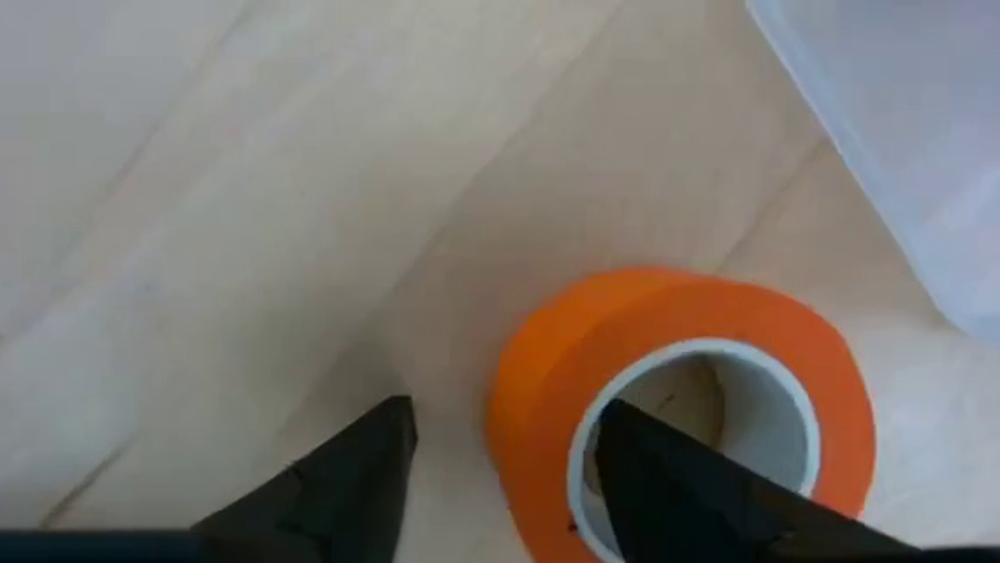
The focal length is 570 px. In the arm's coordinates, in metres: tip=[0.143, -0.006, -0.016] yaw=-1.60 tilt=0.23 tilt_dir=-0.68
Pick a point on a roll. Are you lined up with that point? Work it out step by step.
Roll: pixel (640, 319)
Where the gripper would land: (500, 421)
Gap right in the picture ~ 0.017 m
Gap up in the picture ~ 0.023 m
Picture right, in the arm's axes = (cos(yaw), sin(yaw)) = (cos(-1.60), sin(-1.60)) = (-0.029, -1.000)
Picture up, in the arm's axes = (-sin(yaw), cos(yaw)) = (1.000, -0.029)
Move = gap right * picture right + gap up * picture up = 0.017 * (-0.029, -1.000) + 0.023 * (1.000, -0.029) = (0.023, -0.018) m
Target = tip + move = (0.143, -0.006) + (0.023, -0.018) = (0.166, -0.024) m
Distance to move = sqrt(0.023**2 + (-0.018)**2) = 0.029 m
Lined up (within 0.02 m)? 0.029 >= 0.02, so no
